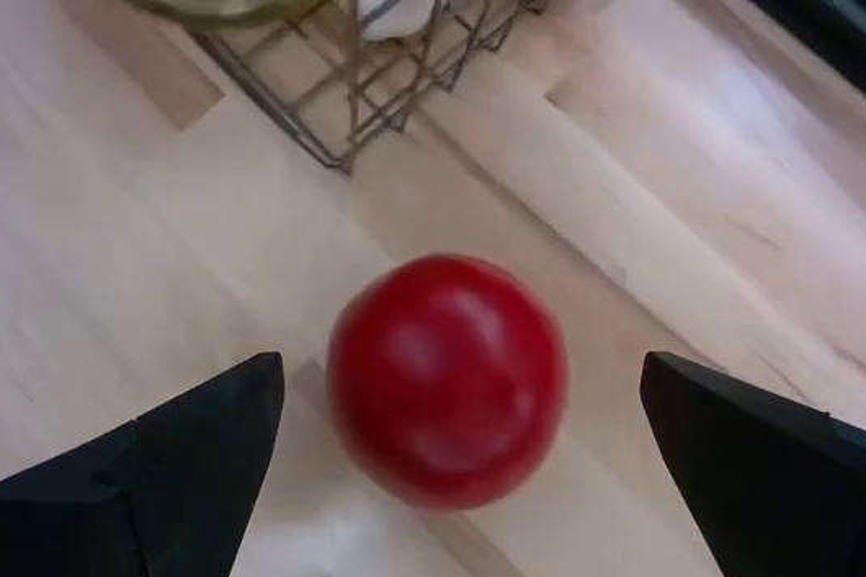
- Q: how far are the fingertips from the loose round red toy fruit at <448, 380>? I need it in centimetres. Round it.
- 2 centimetres
